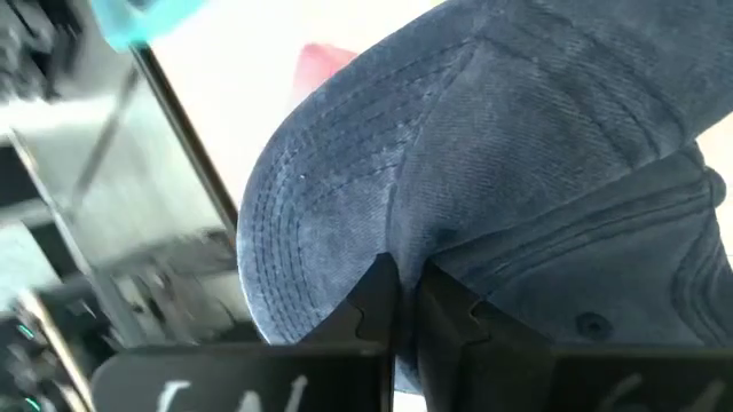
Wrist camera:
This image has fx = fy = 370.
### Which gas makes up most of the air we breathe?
Nitrogen makes up most of the air, at about 78 percent.

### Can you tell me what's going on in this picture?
A dark two-fingered gripper is at a blue denim cap over a pale surface, with a blurry, cluttered area off to the left.

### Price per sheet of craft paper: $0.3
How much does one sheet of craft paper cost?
One sheet of craft paper costs $0.3.

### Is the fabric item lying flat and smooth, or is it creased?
It is creased and folded where the gripper meets it.

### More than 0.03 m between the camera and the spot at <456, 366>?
Yes.

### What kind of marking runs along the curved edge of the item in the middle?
Several curved rows of stitching run parallel to the edge.

